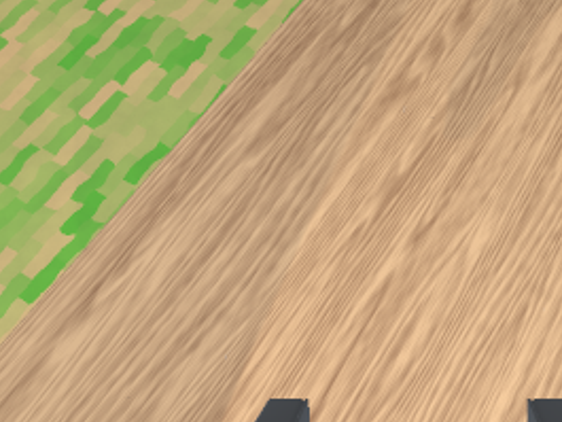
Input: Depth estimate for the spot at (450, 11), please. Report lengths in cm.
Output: It's roughly 42.5 centimeters from the lens.
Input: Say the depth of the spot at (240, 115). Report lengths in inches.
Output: The depth is 15.9 inches.
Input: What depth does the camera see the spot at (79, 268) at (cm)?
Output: The camera is 36.9 centimeters from the spot at (79, 268).
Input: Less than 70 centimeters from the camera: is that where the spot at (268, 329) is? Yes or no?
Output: yes
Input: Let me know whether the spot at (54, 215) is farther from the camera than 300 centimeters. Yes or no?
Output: no
